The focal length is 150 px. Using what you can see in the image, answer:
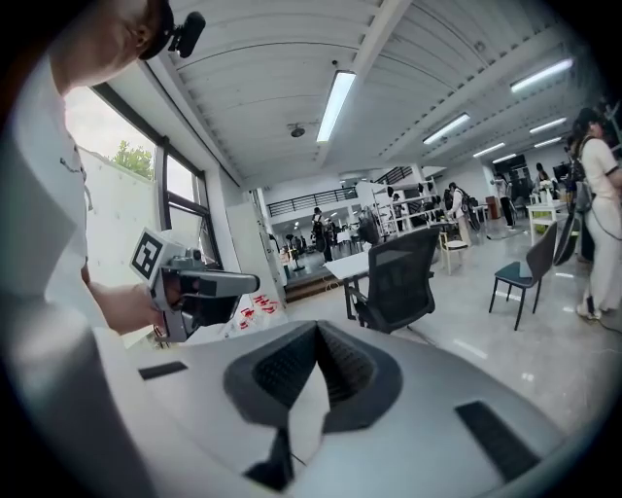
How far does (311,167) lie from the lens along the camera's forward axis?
3305 mm

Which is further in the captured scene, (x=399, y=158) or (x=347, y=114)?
(x=399, y=158)

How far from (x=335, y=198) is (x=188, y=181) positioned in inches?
144.71

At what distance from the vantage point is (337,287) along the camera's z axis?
2.841 m

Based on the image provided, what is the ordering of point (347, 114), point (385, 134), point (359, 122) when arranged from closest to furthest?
point (347, 114) → point (359, 122) → point (385, 134)

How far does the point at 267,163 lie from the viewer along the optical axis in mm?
2819

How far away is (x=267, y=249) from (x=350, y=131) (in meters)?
2.681

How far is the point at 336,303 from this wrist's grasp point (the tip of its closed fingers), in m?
2.253

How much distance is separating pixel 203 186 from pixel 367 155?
3.874 m

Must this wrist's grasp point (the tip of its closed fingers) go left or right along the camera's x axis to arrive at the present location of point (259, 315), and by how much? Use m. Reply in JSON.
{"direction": "left", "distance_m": 0.595}

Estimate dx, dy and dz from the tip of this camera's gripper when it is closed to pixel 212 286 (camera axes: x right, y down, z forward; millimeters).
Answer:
(-133, -1, 61)

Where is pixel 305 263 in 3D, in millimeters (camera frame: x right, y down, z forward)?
(-333, 465, 4273)

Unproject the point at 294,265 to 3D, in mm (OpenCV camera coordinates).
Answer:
(-657, 530, 4317)

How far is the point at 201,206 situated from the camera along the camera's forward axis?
1689 millimetres

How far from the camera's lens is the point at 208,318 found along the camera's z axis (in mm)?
191

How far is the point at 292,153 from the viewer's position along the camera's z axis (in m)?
2.701

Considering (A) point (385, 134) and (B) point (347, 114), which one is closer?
(B) point (347, 114)

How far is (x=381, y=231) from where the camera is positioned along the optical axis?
12.124 ft

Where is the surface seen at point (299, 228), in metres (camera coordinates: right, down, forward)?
(-0.524, -0.589, 4.422)

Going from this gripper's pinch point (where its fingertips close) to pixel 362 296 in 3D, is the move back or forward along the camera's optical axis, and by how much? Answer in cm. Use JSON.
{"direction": "forward", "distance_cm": 76.5}

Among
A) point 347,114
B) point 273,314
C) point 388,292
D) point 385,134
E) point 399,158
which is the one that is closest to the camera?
point 388,292

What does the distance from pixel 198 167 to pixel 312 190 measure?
10.098ft

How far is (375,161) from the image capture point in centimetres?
362.7

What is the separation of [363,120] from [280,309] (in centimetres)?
325.3

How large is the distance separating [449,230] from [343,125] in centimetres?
351.4

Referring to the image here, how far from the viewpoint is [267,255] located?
84.50 inches

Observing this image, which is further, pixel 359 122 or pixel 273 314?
pixel 359 122
